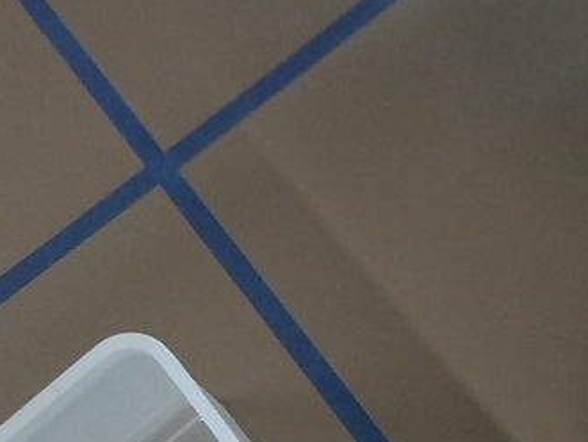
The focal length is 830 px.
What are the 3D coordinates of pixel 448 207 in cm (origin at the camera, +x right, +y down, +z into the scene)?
(6.3, -0.5, 33.8)

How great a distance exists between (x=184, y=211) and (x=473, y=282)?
0.122m

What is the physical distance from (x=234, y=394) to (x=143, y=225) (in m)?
0.081

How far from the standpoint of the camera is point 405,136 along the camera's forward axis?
0.347 meters

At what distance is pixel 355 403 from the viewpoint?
12.63 inches

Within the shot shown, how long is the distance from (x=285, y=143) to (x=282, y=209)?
0.029 meters

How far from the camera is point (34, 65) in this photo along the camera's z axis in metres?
0.372

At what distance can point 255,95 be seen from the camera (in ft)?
1.177

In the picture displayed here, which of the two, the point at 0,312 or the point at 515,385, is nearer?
the point at 515,385

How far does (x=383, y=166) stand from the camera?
0.345m

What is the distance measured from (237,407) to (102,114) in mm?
139

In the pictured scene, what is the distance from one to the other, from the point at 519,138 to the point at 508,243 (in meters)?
0.045

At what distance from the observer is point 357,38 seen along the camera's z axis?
361 millimetres

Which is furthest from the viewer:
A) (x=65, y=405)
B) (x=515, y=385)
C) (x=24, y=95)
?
(x=24, y=95)

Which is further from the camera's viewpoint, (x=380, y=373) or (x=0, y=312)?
(x=0, y=312)

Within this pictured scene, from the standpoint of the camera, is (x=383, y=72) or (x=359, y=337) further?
(x=383, y=72)

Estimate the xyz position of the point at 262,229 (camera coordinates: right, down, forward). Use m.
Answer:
(-0.013, 0.003, 0.343)

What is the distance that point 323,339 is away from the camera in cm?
32.9

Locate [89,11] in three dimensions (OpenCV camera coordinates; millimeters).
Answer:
(-91, -93, 376)

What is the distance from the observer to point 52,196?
1.165 ft

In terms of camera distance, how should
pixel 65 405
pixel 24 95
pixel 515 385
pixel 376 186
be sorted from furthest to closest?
pixel 24 95, pixel 376 186, pixel 515 385, pixel 65 405

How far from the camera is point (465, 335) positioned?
32.4 centimetres

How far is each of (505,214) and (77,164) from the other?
0.594ft
